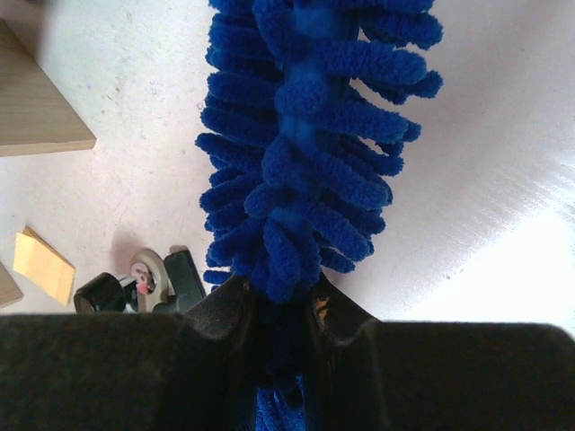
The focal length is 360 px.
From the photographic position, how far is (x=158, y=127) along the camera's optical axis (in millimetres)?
251

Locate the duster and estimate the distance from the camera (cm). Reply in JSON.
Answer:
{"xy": [305, 153], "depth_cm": 9.4}

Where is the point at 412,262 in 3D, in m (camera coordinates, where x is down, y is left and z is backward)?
(0.023, -0.068, -0.190)

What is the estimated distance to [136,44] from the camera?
24.2 centimetres

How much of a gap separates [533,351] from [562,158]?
6.08 inches

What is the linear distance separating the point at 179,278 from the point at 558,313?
23.1 cm

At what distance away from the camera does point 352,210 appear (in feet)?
0.363

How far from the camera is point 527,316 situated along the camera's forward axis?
170 millimetres

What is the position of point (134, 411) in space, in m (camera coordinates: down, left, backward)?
(0.016, 0.012, -0.029)

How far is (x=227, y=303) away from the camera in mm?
90

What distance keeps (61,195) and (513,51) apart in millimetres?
355

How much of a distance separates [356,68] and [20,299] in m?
0.481

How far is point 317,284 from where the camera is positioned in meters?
0.105

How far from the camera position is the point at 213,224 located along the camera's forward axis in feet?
0.378

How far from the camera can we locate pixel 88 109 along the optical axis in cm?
28.0

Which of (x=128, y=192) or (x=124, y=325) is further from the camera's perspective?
(x=128, y=192)

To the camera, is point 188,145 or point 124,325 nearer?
point 124,325

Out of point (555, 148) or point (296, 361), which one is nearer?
point (296, 361)
